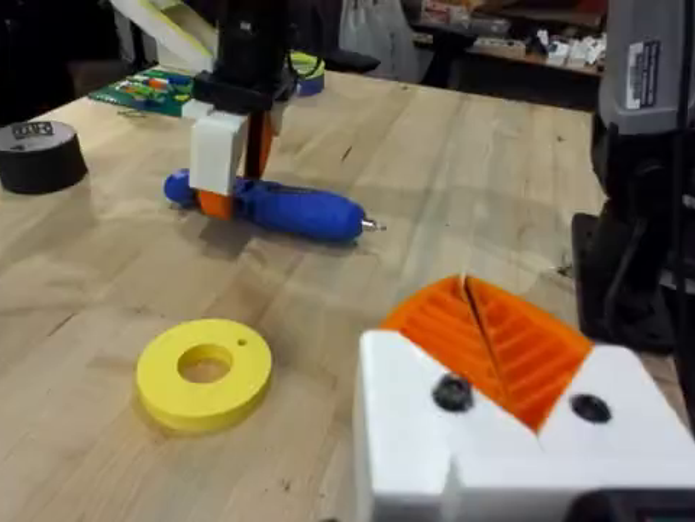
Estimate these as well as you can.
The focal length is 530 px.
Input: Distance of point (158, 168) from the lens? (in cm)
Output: The estimated depth of point (158, 168) from the camera is 61.9 cm.
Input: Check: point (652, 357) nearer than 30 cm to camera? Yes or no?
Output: no
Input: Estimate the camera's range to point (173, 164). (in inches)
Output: Seen from the camera, point (173, 164) lies at a depth of 24.8 in.
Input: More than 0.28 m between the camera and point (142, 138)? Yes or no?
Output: yes
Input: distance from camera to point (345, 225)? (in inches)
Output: Seen from the camera, point (345, 225) lies at a depth of 19.2 in.
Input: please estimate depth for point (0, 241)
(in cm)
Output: The camera is separated from point (0, 241) by 47.7 cm.
